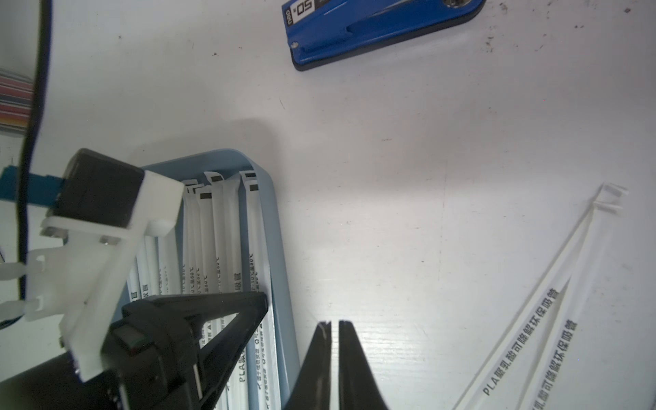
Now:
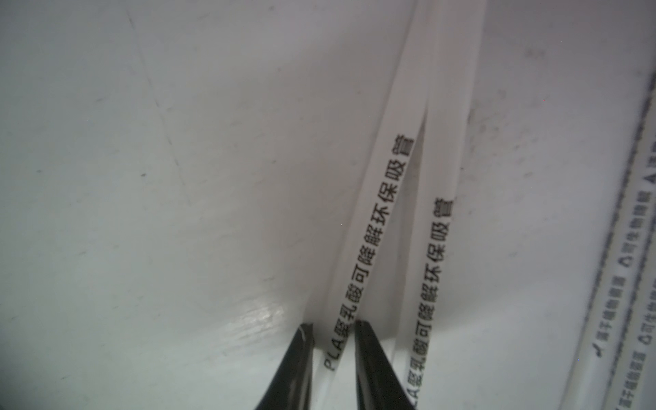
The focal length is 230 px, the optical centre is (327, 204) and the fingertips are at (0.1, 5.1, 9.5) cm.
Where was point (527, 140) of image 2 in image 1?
[618, 304]
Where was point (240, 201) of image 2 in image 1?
[462, 286]
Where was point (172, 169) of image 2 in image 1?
[436, 263]
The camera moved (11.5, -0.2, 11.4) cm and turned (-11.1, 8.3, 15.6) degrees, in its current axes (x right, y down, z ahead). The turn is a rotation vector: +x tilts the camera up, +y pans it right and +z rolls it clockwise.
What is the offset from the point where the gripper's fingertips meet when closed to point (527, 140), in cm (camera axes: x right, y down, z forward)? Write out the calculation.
Match in image 1: (618, 304)
Lens distortion: small, but non-square pixels can throw off triangulation
Depth ~ 7.8 cm
Right of the camera ~ 6.7 cm
Down from the camera ~ -2.0 cm
Offset = (right, down, depth) - fingertips = (6.7, -2.0, 7.8) - (0.1, 5.1, 9.5) = (6.6, -7.1, -1.7) cm
Between the fingers? no
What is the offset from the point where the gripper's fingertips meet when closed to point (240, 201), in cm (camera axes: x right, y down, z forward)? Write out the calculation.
Match in image 1: (462, 286)
Lens distortion: small
With the camera's turn undone = (462, 286) rotated by (11.1, -8.3, -15.6) degrees = (426, 204)
Disparity in x = 426 - 240 = 186 px
Pixels from centre = 426 - 327 = 99 px
Depth = (focal length * move right - pixels from centre * move ahead) / disparity = (230 * 11.5 - 99 * 11.4) / 186 = (2645 - 1128.6) / 186 = 1516.4 / 186 = 8.2 cm
Right of the camera = (x - centre x) * depth / focal length = (240 - 327) * 8.2 / 230 = -3.1 cm
Down from the camera = (y - centre y) * depth / focal length = (201 - 204) * 8.2 / 230 = -0.1 cm
Offset = (right, down, depth) - fingertips = (-3.1, -0.1, 8.2) - (0.1, 5.1, 9.5) = (-3.2, -5.2, -1.3) cm
Between the fingers? no
